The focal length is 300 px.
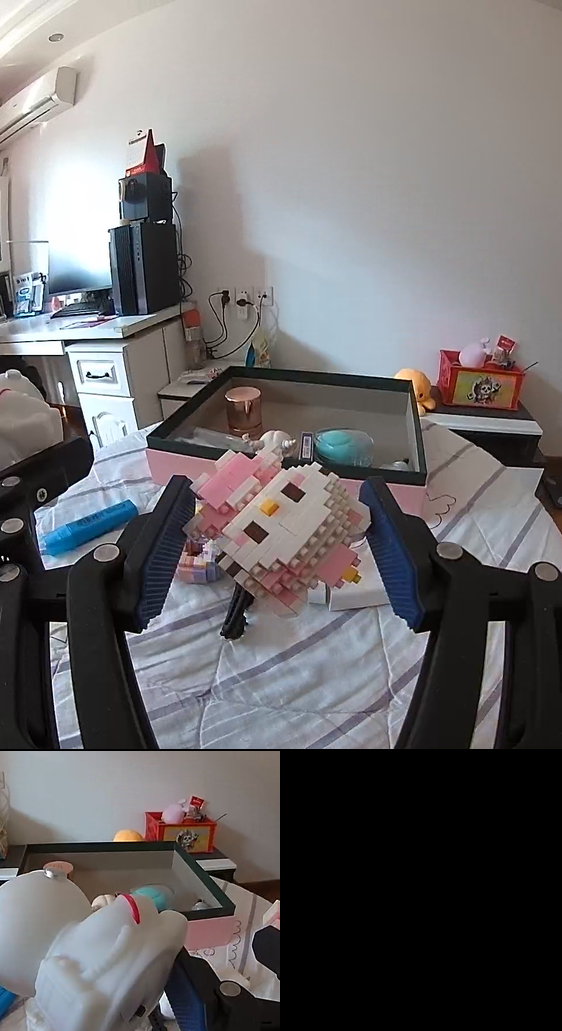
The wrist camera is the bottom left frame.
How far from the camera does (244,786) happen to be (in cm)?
167.0

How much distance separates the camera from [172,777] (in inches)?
59.83

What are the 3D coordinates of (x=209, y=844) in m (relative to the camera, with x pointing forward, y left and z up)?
(1.525, -0.375, 0.235)

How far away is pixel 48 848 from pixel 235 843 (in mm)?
1559

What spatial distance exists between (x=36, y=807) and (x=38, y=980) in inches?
57.73

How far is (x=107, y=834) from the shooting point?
156.4cm

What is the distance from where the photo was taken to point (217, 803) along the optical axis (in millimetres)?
1671

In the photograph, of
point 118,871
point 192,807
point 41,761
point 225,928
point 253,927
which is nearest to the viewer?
point 225,928

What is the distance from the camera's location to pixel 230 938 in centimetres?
40.3

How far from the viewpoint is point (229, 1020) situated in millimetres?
75

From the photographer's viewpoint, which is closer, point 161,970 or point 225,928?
point 161,970

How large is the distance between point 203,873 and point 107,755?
114.9 cm

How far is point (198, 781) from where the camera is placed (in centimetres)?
157.3

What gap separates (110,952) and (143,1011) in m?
0.03

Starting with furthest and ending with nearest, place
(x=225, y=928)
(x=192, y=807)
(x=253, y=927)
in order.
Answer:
(x=192, y=807) → (x=253, y=927) → (x=225, y=928)

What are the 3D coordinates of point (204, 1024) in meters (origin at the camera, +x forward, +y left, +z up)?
(0.078, -0.020, -0.038)

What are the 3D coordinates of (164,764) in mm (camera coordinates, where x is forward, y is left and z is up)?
(1476, -152, 660)

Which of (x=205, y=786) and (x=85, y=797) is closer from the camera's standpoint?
(x=85, y=797)

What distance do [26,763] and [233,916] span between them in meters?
1.29

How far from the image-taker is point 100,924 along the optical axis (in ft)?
0.28

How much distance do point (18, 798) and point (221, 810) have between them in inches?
45.80

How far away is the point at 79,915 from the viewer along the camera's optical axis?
0.302 feet

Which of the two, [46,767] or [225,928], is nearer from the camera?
[225,928]
